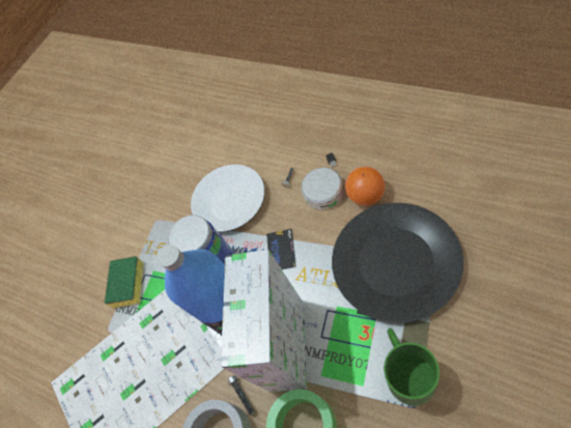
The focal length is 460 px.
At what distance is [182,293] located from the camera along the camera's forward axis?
61.7cm

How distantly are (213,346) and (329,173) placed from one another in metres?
0.40

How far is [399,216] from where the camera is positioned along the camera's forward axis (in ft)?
2.83

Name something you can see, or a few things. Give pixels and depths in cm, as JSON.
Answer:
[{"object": "plate", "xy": [228, 196], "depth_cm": 99.6}, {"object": "sponge", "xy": [123, 282], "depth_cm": 91.9}]

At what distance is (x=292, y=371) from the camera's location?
68.3 centimetres

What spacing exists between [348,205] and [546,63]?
1.47m

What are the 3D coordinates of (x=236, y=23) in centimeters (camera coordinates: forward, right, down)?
(247.6, -26.3, -103.5)

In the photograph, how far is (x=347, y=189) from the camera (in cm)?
87.5

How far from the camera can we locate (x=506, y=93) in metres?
1.83

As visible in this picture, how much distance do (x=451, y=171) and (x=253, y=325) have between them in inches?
20.81

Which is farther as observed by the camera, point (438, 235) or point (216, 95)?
point (216, 95)

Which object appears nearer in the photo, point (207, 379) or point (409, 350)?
point (409, 350)

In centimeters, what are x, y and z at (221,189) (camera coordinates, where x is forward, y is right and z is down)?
(101.0, -14.2, -5.5)

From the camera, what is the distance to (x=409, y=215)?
856 millimetres

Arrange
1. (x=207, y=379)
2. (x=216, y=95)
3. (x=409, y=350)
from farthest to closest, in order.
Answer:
(x=216, y=95) > (x=207, y=379) > (x=409, y=350)

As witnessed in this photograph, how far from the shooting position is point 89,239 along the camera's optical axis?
103.8 centimetres

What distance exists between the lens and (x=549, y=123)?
892 mm

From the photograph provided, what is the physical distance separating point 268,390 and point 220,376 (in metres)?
0.11
